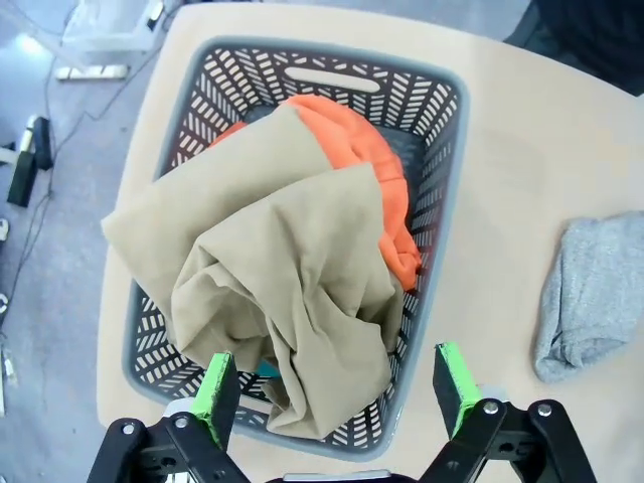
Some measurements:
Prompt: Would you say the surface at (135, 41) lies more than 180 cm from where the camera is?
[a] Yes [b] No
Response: [b]

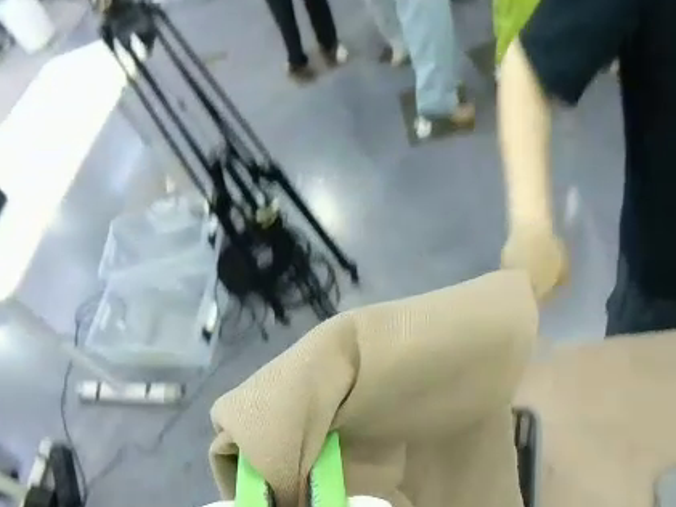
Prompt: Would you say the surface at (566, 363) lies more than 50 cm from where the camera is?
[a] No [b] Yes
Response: [b]

